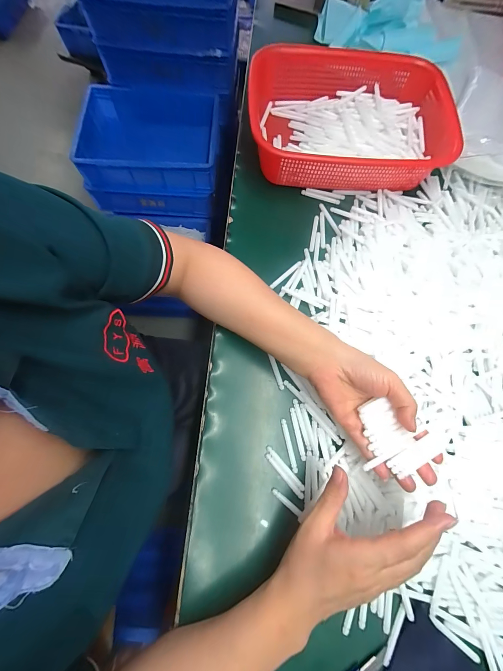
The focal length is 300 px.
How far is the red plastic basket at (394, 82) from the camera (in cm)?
43.4
